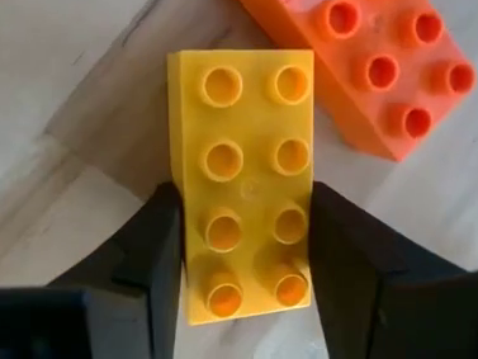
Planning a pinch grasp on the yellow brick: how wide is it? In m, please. 0.028
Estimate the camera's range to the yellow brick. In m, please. 0.080
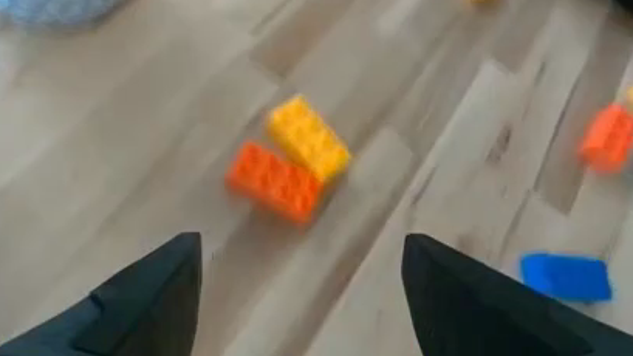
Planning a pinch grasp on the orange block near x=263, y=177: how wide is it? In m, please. 0.034
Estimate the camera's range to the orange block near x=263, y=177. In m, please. 0.350
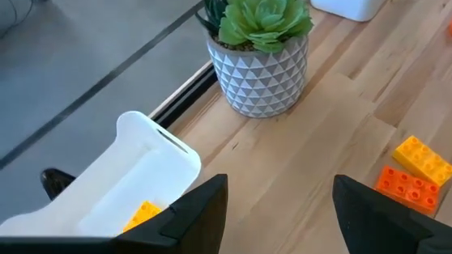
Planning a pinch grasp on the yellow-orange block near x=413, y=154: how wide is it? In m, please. 0.036
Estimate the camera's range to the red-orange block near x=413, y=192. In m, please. 0.295
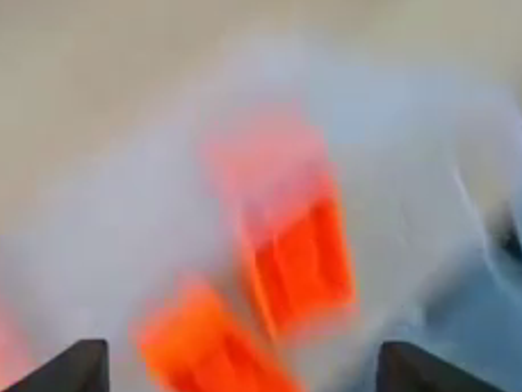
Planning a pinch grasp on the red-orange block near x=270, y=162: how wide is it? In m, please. 0.039
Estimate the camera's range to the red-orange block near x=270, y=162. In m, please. 0.244
